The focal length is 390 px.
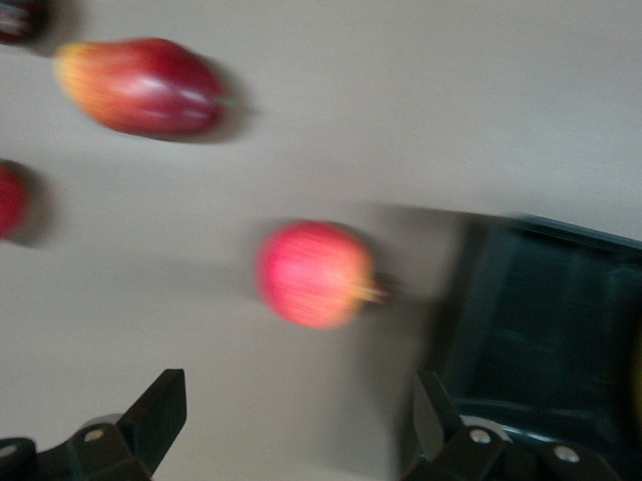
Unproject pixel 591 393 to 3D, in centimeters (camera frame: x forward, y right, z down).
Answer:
(32.4, 22.4, 12.5)

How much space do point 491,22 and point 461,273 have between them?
18.8 centimetres

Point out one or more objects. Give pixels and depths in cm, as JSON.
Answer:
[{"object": "nubbed fruit", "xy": [312, 276], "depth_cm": 25.2}]

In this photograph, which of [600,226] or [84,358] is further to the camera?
[84,358]

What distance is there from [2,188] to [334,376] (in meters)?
0.307

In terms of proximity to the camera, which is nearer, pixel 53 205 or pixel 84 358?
pixel 53 205

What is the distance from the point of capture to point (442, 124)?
0.966ft

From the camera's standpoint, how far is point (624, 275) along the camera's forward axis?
304mm

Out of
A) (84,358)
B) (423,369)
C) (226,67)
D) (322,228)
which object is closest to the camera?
(322,228)

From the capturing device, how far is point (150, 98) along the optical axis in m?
0.253

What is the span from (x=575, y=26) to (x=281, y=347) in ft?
1.095

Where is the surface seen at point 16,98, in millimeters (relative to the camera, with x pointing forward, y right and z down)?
(318, -253, -120)

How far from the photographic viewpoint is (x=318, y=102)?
298mm

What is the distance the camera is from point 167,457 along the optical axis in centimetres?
37.3

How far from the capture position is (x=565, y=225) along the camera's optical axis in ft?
0.978

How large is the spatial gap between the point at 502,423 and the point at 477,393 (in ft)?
0.118

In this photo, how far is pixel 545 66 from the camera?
0.281 metres

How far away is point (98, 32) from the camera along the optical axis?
0.990 ft
